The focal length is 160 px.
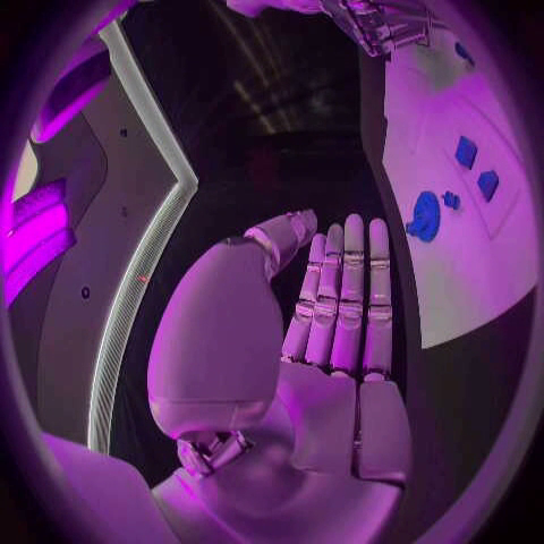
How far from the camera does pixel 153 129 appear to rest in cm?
103.4

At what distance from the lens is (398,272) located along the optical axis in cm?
28.6

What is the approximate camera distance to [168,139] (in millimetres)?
1191

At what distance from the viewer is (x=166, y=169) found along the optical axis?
127.3 cm

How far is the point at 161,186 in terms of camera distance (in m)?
1.29
